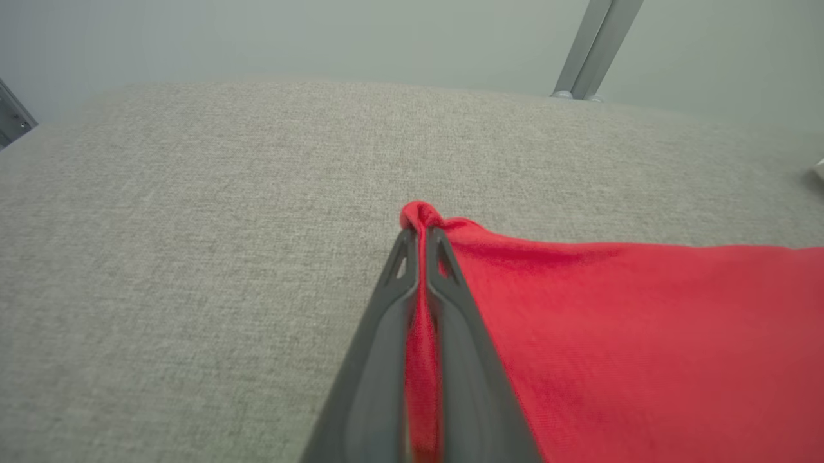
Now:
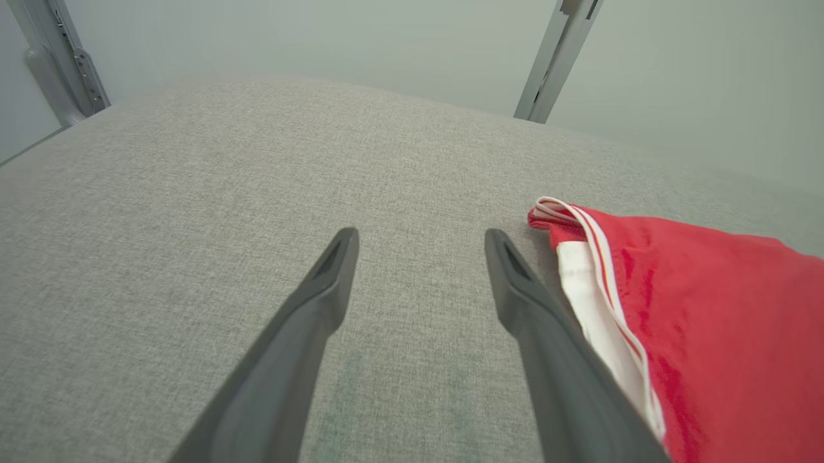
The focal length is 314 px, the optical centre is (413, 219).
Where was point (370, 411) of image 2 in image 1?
out of view
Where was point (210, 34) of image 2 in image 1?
[140, 20]
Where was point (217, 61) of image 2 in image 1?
[158, 56]
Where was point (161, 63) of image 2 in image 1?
[91, 70]
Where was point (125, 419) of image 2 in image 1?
out of view
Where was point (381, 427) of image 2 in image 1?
out of view
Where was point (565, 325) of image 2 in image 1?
on the gripper
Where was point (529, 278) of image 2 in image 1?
on the gripper
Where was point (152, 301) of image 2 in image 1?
out of view
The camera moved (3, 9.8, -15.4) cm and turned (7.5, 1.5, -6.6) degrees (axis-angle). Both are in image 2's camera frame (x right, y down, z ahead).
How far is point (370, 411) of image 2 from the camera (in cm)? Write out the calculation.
In image 1: out of view, so can't triangulate
Depth by eye ≈ 13.3 cm
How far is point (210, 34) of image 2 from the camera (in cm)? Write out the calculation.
In image 1: (140, 20)
Lens distortion: too large to triangulate
Depth by eye ≈ 62.8 cm
